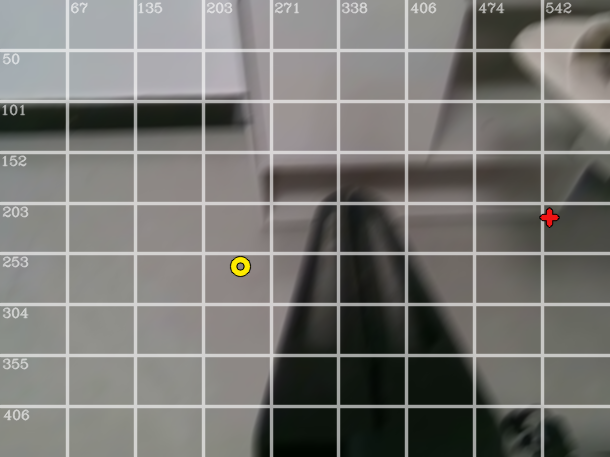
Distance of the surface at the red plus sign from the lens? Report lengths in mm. 744 mm
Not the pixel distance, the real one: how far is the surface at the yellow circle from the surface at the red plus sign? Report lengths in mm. 497 mm
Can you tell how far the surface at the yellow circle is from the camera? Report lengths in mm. 678 mm
